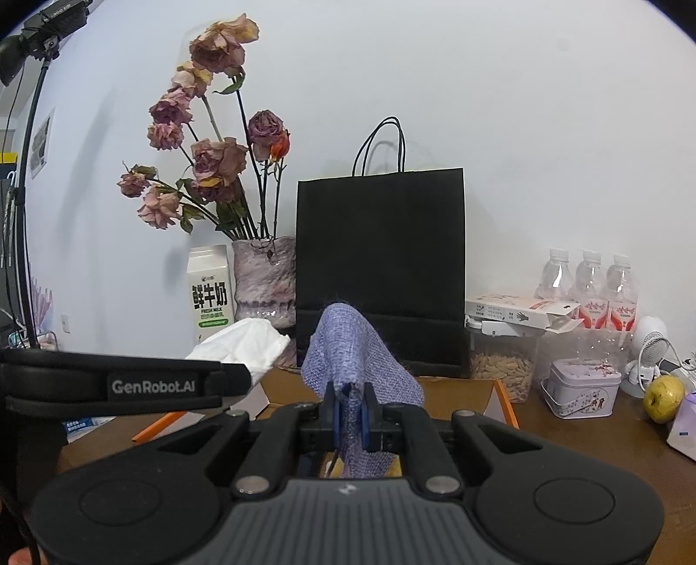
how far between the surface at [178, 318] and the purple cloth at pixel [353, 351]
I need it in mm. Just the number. 765
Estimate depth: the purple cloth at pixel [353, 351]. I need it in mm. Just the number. 131
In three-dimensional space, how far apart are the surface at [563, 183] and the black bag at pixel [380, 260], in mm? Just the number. 337
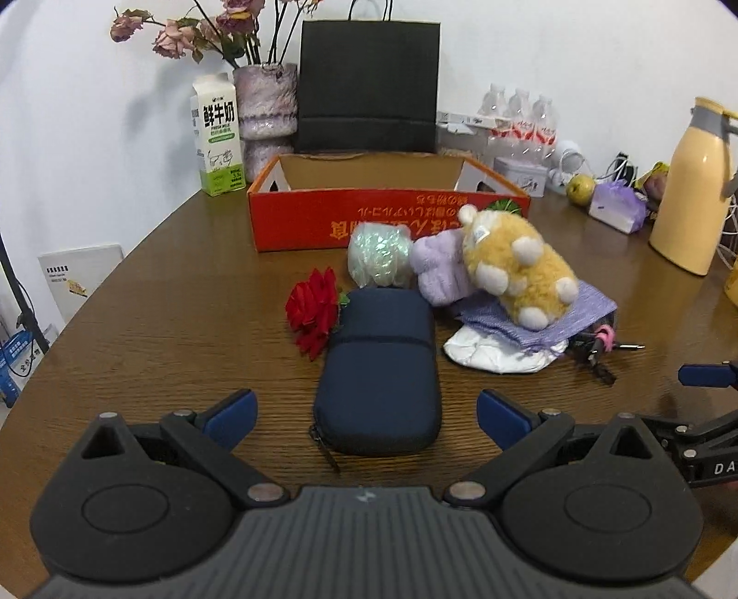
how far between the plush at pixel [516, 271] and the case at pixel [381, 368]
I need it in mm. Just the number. 106
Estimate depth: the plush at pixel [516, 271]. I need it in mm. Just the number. 206
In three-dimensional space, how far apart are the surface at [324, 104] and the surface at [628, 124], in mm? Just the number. 792
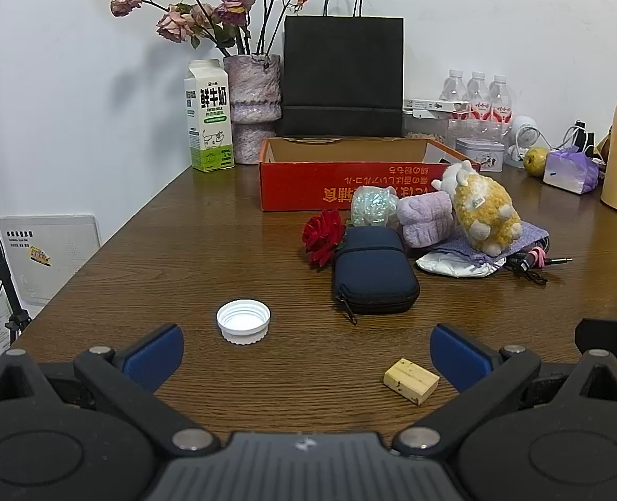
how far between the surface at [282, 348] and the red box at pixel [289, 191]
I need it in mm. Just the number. 293
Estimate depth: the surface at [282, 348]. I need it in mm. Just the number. 282
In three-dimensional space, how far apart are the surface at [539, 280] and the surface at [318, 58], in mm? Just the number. 614
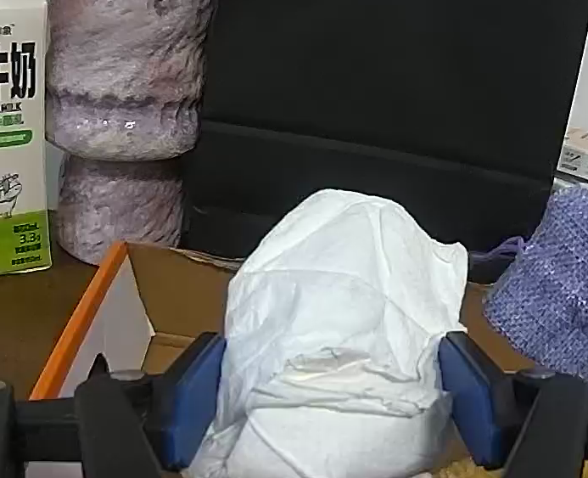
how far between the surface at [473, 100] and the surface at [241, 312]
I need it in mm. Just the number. 303
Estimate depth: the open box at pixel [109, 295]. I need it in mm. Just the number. 332
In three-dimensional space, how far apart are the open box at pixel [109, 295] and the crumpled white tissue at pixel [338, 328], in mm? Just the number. 212
